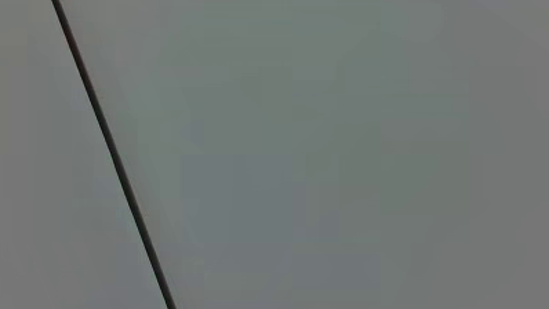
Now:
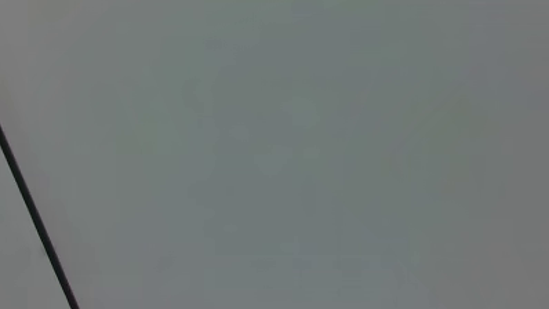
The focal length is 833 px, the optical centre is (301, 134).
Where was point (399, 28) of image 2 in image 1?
[541, 155]
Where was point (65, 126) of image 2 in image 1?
[216, 253]
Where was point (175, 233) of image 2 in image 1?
out of view
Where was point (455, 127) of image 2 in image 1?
out of view
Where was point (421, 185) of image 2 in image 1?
out of view
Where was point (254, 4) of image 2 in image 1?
[396, 133]
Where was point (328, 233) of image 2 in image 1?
out of view
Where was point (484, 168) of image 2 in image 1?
out of view
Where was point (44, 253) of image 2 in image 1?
out of view
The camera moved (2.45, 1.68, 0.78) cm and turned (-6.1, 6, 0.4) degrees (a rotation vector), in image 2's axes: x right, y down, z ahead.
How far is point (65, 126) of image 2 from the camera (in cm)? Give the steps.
Same point in image 1: (216, 253)
Lens distortion: small
With the camera's turn undone = (216, 253) rotated by (6.1, -6, -0.4) degrees = (128, 166)
Disparity in x = 128 − 65 = 63 px
Pixels from centre = 128 − 301 = -173 px
Depth = (focal length × move right − pixels from centre × move ahead) ÷ disparity = (833 × 2.45 − (-173) × 0.78) ÷ 63 = (2040.85 − (-134.94)) ÷ 63 = 2175.79 ÷ 63 = 34.5 cm
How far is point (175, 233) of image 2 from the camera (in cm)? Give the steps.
Same point in image 1: out of view, so can't triangulate
Estimated depth ≈ 36.4 cm
